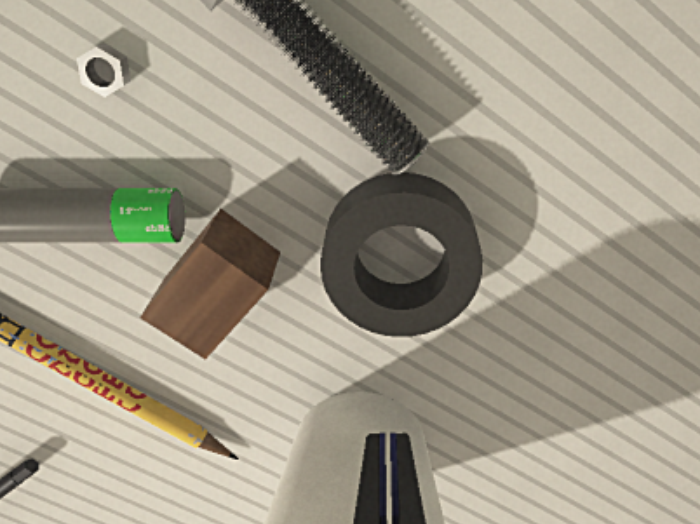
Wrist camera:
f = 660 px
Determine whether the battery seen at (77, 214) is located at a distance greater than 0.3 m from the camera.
No.
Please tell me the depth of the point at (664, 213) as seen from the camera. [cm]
22.7 cm or so.
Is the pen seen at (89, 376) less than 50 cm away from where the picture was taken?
Yes.
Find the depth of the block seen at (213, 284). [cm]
Close to 21.8 cm.
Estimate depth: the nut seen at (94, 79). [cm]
21.5 cm from the camera.
